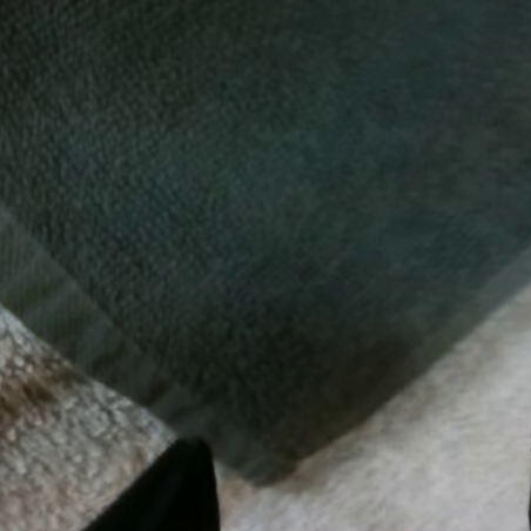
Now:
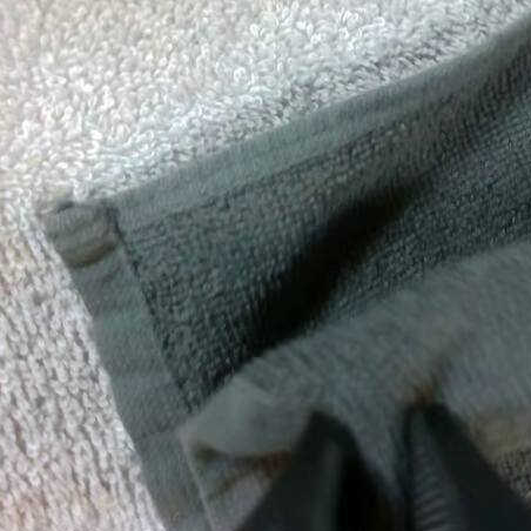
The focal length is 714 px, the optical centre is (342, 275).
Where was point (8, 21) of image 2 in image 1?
out of view
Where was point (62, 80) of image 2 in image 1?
out of view
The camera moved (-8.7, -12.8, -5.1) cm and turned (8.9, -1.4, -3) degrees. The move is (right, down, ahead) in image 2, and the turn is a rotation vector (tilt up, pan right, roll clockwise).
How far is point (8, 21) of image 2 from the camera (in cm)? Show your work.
In image 1: out of view, so can't triangulate
Depth ≈ 12.9 cm
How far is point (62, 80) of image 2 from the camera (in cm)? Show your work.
In image 1: out of view, so can't triangulate
Depth ≈ 13.3 cm
